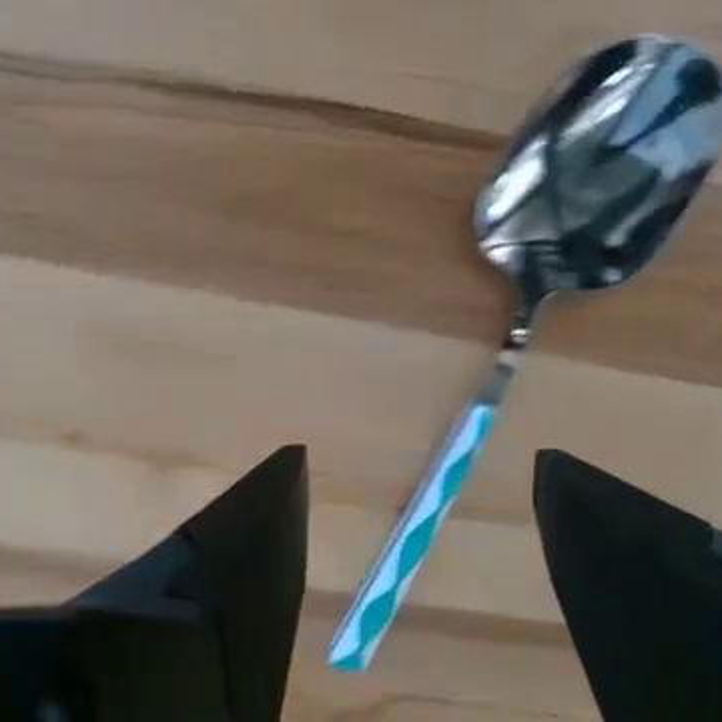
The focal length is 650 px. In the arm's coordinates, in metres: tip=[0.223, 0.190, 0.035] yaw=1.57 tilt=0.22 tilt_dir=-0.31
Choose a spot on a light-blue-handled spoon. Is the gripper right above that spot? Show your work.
Light-blue-handled spoon: at (620, 141)
Going straight down, the gripper lands at: (438, 345)
Offset right in the image ≈ 0.027 m
Offset up in the image ≈ 0.048 m
Image right, in the arm's axes = (cos(yaw), sin(yaw)) = (cos(1.57), sin(1.57)) = (0.001, 1.000)
Image up, in the arm's axes = (-sin(yaw), cos(yaw)) = (-1.000, 0.001)
Move = offset right × image right + offset up × image up = 0.027 × (0.001, 1.000) + 0.048 × (-1.000, 0.001) = (-0.048, 0.027) m
Target = tip + move = (0.223, 0.190) + (-0.048, 0.027) = (0.175, 0.217) m
Distance to move = √((-0.048)² + 0.027²) = 0.055 m
Lined up (within 0.02 m)? 0.055 ≥ 0.02, so no
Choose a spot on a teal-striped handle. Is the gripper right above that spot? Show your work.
Teal-striped handle: at (380, 594)
Going straight down, the gripper lands at: (438, 345)
Offset right in the image ≈ -0.013 m
Offset up in the image ≈ -0.076 m
Image right, in the arm's axes = (cos(yaw), sin(yaw)) = (cos(1.57), sin(1.57)) = (0.001, 1.000)
Image up, in the arm's axes = (-sin(yaw), cos(yaw)) = (-1.000, 0.001)
Move = offset right × image right + offset up × image up = -0.013 × (0.001, 1.000) + (-0.076) × (-1.000, 0.001) = (0.076, -0.013) m
Target = tip + move = (0.223, 0.190) + (0.076, -0.013) = (0.299, 0.177) m
Distance to move = √(0.076² + (-0.013)²) = 0.077 m
Lined up (within 0.02 m)? 0.077 ≥ 0.02, so no
